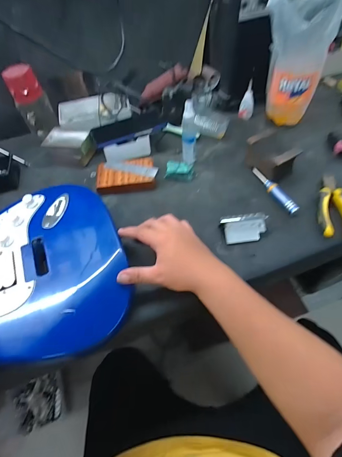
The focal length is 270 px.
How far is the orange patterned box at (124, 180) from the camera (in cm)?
58.0
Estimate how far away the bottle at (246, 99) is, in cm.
67.2
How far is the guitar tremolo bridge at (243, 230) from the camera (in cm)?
47.2
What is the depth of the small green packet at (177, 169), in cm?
57.8
